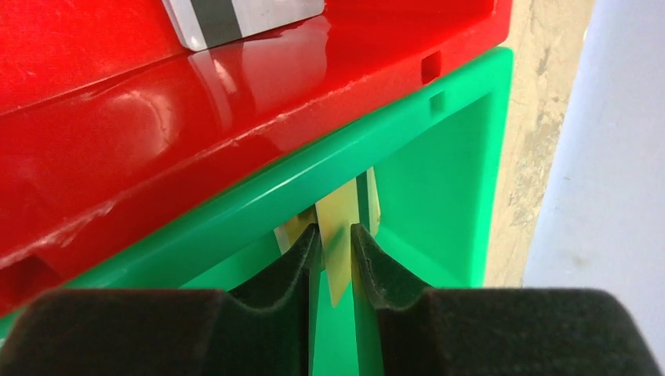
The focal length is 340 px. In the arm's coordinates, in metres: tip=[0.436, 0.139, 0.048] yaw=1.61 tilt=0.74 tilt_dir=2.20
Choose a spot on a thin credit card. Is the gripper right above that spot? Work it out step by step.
Thin credit card: at (211, 23)
Where the gripper would land: (335, 228)
Error right in the image ≈ -0.033 m
Error up in the image ≈ 0.081 m
Image right, in the arm's axes = (cos(yaw), sin(yaw)) = (cos(1.61), sin(1.61)) = (-0.039, 0.999)
Image up, in the arm's axes = (-sin(yaw), cos(yaw)) = (-0.999, -0.039)
Move = error right · image right + error up · image up = -0.033 · (-0.039, 0.999) + 0.081 · (-0.999, -0.039) = (-0.080, -0.036) m
New position = tip + move = (0.436, 0.139) + (-0.080, -0.036) = (0.356, 0.103) m
Length of the move = √((-0.080)² + (-0.036)²) = 0.088 m
Lined up (within 0.02 m)? 0.088 ≥ 0.02, so no
